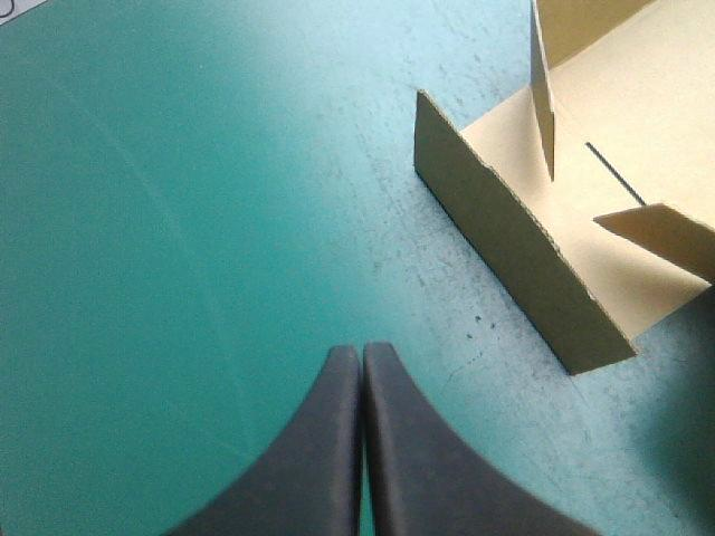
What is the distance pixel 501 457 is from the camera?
0.345 metres

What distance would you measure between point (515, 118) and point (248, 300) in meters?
0.235

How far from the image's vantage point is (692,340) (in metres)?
0.341

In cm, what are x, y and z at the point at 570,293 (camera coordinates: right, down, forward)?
(11.3, 2.7, 28.8)

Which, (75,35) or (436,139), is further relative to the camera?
(75,35)

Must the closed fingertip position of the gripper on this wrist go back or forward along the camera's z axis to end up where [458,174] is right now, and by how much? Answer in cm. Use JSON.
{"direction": "forward", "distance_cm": 21.4}

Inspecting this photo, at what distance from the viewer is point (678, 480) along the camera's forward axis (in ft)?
1.063

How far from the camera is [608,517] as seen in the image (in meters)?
0.326

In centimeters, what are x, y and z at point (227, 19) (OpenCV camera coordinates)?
(-10.7, -18.9, 47.5)

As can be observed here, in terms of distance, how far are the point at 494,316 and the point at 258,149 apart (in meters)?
0.219

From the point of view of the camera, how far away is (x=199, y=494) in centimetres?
37.5

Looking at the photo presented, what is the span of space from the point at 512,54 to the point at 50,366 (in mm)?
418

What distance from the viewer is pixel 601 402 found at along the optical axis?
0.342 meters

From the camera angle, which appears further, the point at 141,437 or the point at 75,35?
the point at 75,35

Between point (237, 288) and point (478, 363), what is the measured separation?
179 millimetres

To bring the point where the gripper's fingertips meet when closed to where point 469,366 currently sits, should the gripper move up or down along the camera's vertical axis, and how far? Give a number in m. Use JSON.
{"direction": "down", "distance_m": 0.051}

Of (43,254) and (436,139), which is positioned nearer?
(436,139)

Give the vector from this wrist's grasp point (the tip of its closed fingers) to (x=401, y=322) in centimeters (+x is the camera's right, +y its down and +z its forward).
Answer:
(3.2, 2.5, 25.9)

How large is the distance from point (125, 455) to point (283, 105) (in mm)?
284

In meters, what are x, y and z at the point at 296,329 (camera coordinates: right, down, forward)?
(-0.040, 0.064, 0.392)

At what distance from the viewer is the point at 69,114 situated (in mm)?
479

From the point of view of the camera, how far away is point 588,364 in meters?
0.320

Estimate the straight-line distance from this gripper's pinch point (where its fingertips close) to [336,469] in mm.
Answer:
48

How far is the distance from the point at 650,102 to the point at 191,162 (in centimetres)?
34.1

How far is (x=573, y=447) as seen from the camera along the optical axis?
0.339 m
